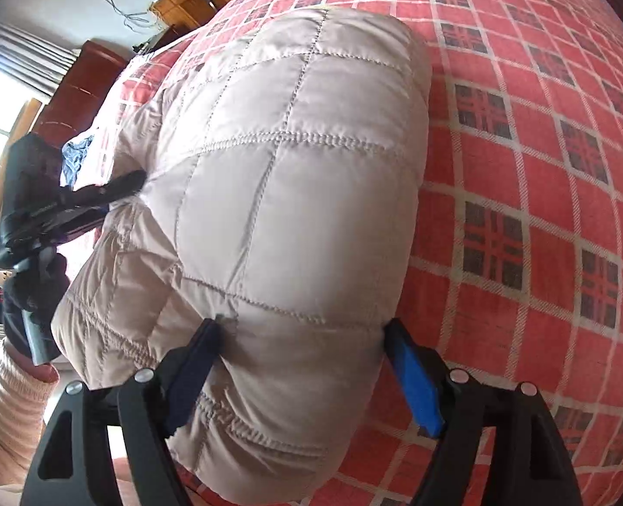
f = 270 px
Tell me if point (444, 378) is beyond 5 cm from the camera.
yes
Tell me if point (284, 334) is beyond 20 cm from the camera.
no
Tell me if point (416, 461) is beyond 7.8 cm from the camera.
yes
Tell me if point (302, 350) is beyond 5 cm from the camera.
yes
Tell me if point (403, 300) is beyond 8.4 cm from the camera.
yes
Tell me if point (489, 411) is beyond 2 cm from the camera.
yes
